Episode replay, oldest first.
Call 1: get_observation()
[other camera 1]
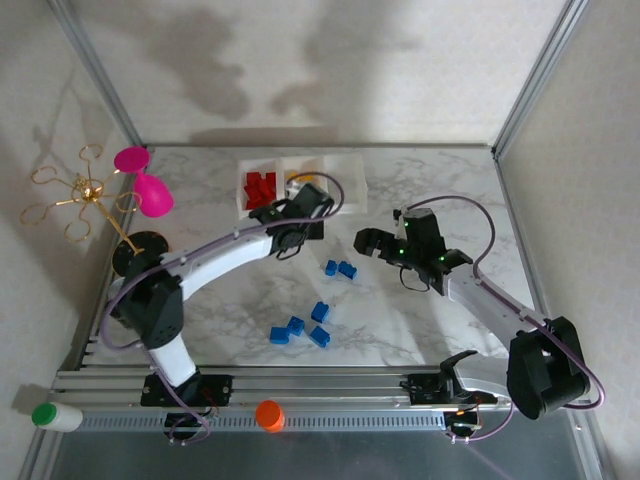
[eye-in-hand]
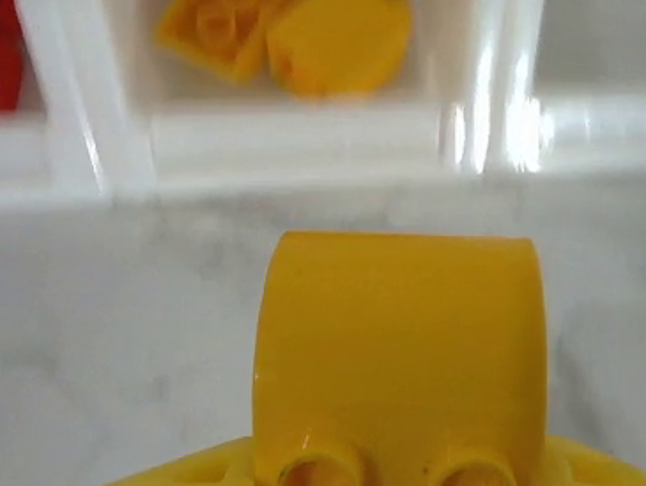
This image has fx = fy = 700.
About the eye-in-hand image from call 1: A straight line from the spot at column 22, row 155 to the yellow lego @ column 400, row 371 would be 7.0 inches long.
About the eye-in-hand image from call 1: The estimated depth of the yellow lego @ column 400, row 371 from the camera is 3.0 inches.
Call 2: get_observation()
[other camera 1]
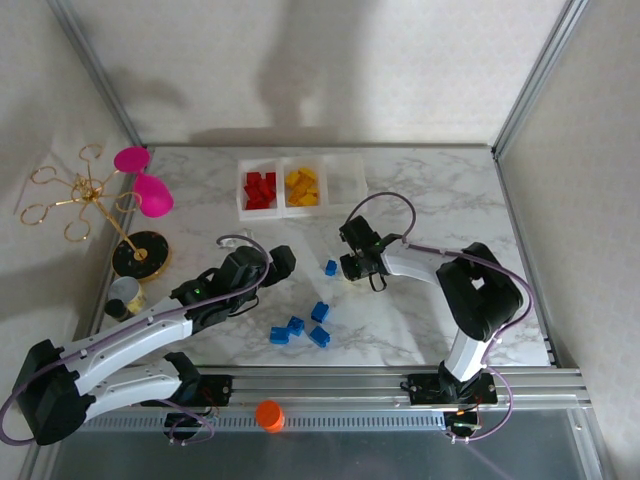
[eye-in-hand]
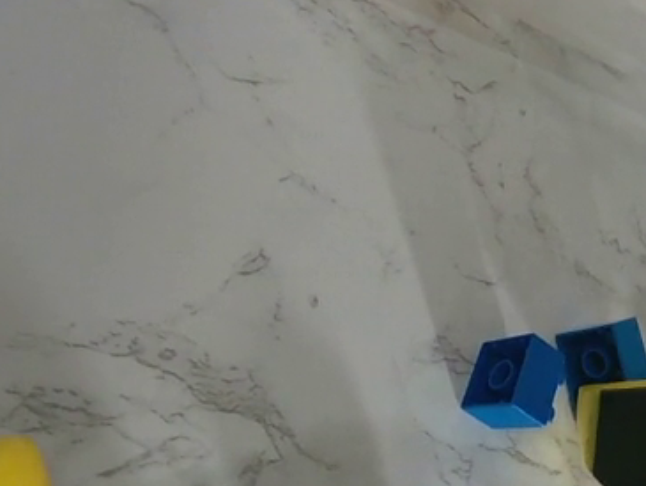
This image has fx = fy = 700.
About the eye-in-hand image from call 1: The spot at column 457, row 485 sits 3.0 inches from the camera.
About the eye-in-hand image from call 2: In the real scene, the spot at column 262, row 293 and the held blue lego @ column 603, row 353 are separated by 5.6 inches, point to point.
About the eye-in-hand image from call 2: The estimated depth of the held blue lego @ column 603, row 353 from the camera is 10.9 inches.
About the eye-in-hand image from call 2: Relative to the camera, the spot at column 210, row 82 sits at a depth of 10.3 inches.
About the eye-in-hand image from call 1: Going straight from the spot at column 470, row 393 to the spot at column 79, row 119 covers 6.6 inches.
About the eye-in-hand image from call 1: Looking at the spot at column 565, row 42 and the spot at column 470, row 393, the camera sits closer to the spot at column 470, row 393.
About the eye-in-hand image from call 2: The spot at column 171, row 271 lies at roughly 9.4 inches from the camera.
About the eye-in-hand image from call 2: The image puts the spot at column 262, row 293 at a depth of 9.9 inches.
